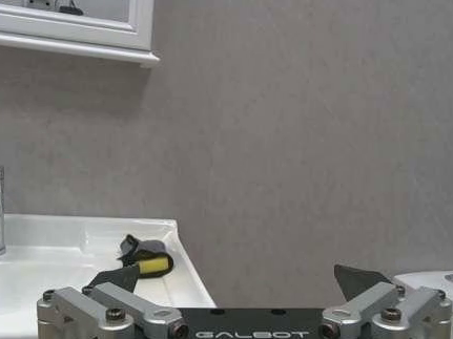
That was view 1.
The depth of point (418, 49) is 1164 mm.
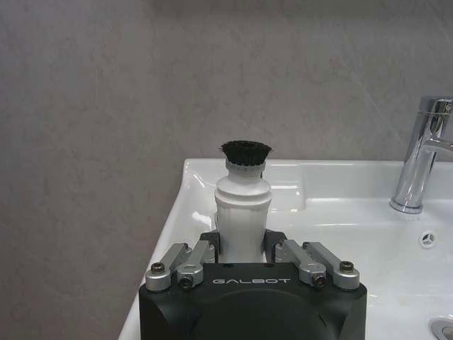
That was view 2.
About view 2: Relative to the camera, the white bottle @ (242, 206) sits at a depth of 188 mm.
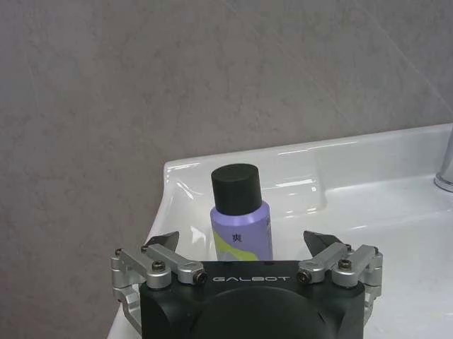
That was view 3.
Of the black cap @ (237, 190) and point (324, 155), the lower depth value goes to the black cap @ (237, 190).
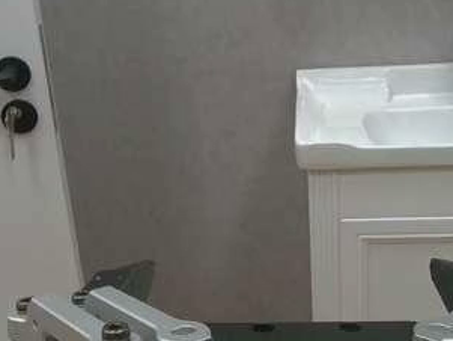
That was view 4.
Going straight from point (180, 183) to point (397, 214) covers 681 mm.
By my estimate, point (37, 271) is 989 mm from the camera.
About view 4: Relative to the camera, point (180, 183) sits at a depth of 1537 mm.
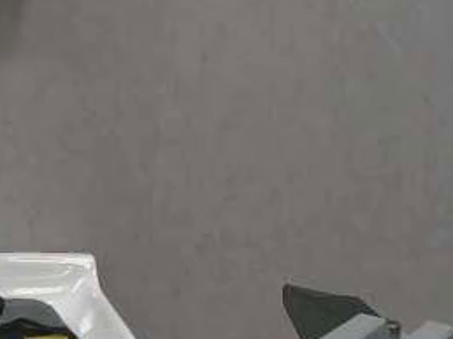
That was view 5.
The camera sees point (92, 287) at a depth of 816 mm.
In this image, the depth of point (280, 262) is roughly 987 mm.
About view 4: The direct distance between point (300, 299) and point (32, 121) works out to 969 mm.
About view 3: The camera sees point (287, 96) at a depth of 383 mm.
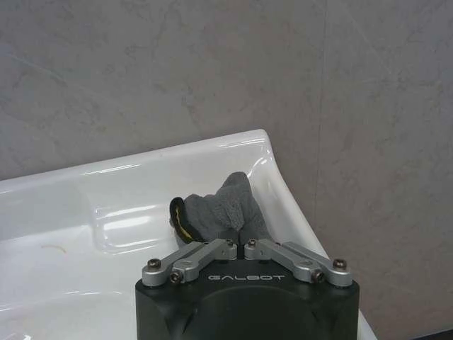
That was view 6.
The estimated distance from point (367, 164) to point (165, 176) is 293 mm.
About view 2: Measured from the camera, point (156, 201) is 552 mm away.
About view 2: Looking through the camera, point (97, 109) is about 500 mm away.
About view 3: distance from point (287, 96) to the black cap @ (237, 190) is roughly 242 mm
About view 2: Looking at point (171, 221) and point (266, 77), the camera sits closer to point (171, 221).
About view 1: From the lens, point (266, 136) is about 1075 mm away.
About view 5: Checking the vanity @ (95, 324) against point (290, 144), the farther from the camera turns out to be point (290, 144).
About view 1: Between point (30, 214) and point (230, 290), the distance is 545 mm.
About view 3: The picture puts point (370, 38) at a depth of 361 mm.
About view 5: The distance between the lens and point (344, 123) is 998 mm.
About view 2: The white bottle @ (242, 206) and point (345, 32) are 427 mm apart.
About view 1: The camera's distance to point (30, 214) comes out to 936 mm.
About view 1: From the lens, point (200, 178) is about 1042 mm away.
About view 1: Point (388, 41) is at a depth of 1133 mm.
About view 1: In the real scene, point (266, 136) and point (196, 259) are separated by 373 mm, point to point.
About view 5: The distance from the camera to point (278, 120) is 958 mm.
